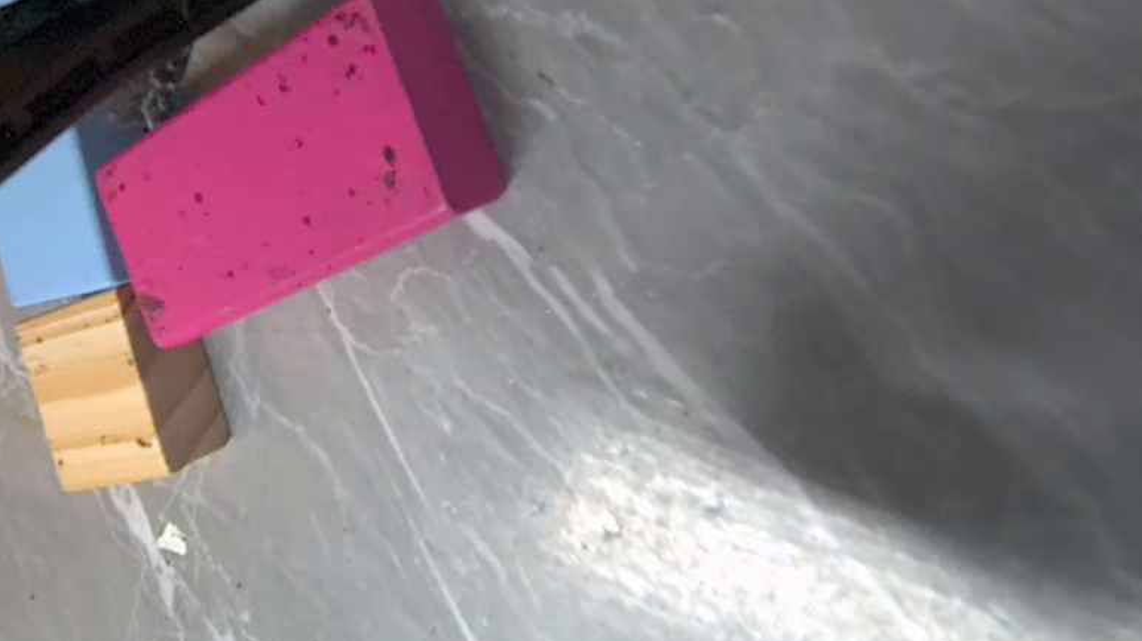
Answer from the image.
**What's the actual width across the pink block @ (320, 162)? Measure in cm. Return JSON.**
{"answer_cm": 2.8}

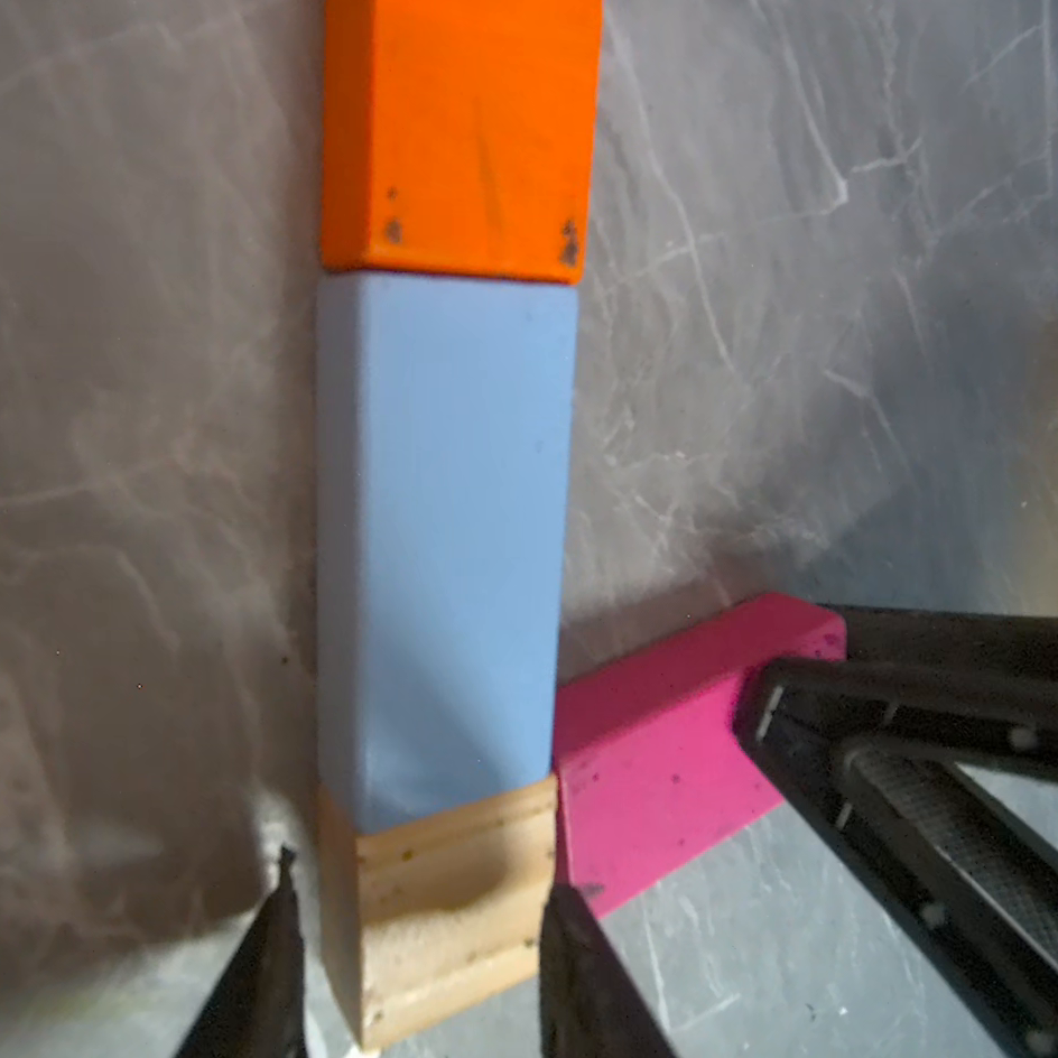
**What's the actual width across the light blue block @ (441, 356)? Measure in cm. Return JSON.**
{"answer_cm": 3.0}

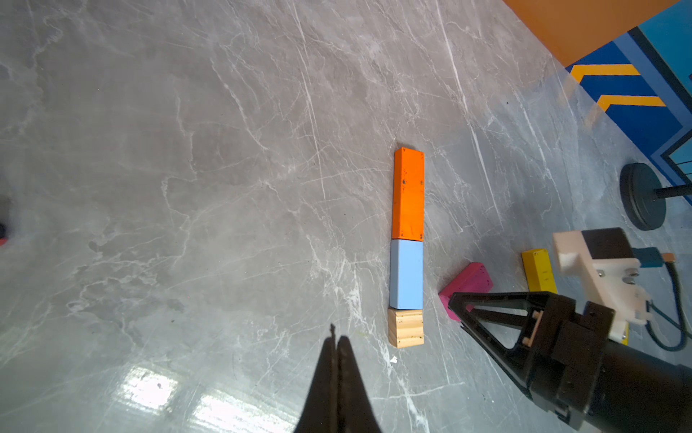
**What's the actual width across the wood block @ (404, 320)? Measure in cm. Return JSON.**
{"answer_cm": 3.3}

